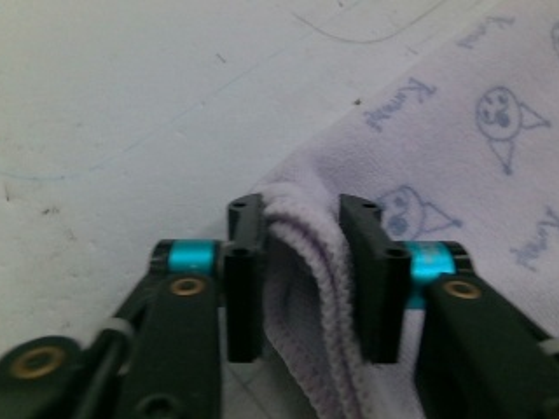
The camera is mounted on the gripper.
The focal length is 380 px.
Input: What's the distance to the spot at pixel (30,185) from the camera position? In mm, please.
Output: It's 115mm away.
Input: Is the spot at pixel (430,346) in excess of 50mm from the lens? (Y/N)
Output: Y
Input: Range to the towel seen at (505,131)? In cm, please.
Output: Approximately 13.1cm.
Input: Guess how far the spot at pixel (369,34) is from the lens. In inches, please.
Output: Around 6.4in.
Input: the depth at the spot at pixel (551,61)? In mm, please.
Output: Close to 156mm.
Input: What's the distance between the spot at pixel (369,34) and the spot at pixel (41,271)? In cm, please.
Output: Straight line: 15.2cm.
